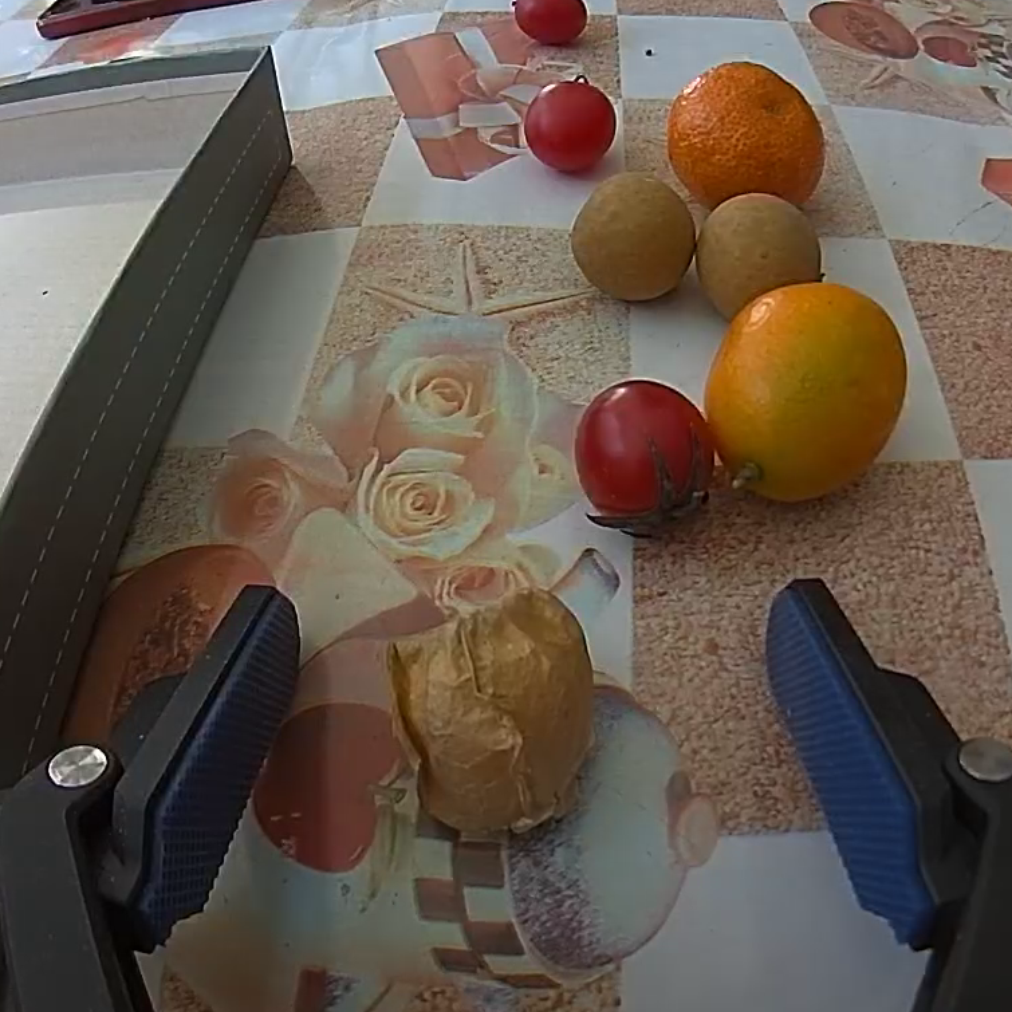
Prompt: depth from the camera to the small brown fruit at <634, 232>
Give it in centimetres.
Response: Relative to the camera, the small brown fruit at <634, 232> sits at a depth of 15.7 centimetres.

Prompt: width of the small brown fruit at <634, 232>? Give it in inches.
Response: From the image, the width of the small brown fruit at <634, 232> is estimated at 0.9 inches.

